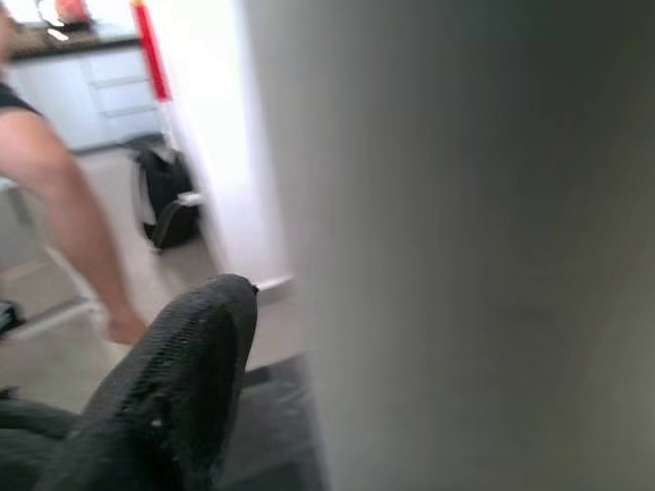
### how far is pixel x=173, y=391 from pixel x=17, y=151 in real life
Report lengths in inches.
Roughly 39.4 inches in a straight line.

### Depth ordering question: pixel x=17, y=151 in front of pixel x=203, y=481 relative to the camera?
no

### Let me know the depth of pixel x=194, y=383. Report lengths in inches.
I'd say 2.7 inches.

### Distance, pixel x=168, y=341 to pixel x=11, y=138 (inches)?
Around 39.4 inches, point to point.

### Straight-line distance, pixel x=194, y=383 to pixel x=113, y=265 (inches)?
Around 40.5 inches, point to point.

